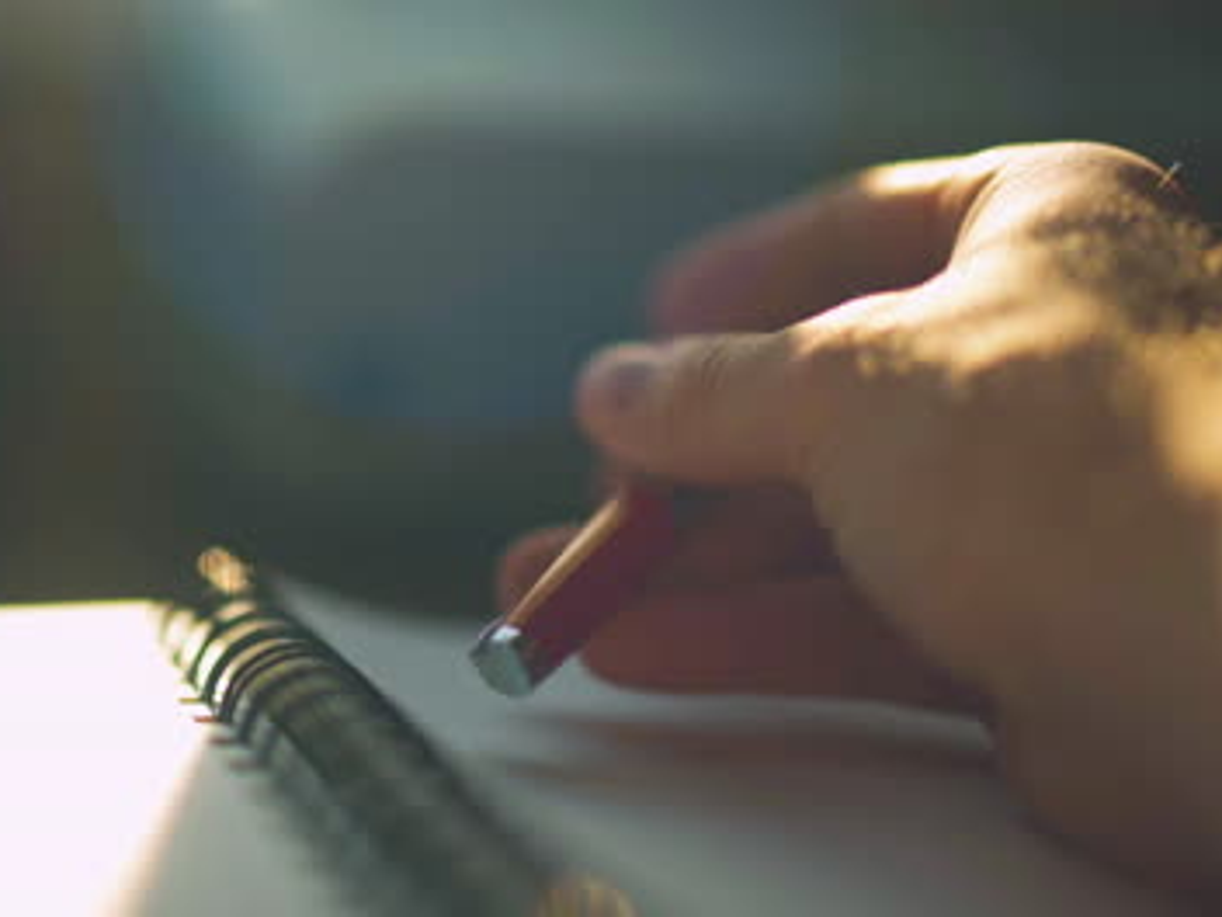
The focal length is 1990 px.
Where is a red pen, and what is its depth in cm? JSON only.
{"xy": [581, 588], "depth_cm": 31.0}
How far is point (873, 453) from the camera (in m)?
0.276
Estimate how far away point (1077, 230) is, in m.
0.278
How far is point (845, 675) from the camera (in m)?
0.326
